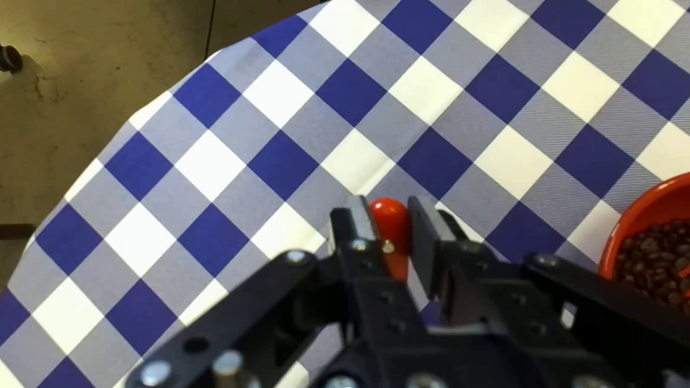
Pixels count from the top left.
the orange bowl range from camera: 11.9 in.
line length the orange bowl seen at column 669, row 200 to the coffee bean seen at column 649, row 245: 1.6 in.
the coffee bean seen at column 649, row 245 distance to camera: 12.7 in.
